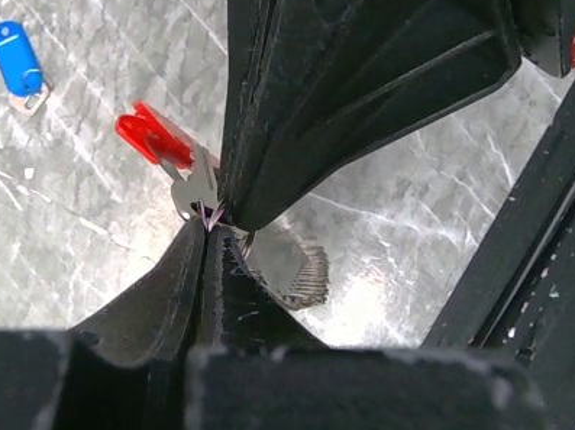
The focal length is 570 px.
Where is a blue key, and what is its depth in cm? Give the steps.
Location: (12, 48)
Endpoints: (1, 22), (30, 95)
Apparent size = sqrt((30 - 1)^2 + (95 - 22)^2) = 79 px
True size ≈ 4.9 cm
Distance from the camera = focal length * true size / apparent size = 570 * 4.9 / 79 = 35.4 cm
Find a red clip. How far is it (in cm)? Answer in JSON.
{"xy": [147, 131], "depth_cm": 20.3}
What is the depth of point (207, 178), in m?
0.174
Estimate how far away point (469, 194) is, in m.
0.324
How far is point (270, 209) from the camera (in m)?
0.150
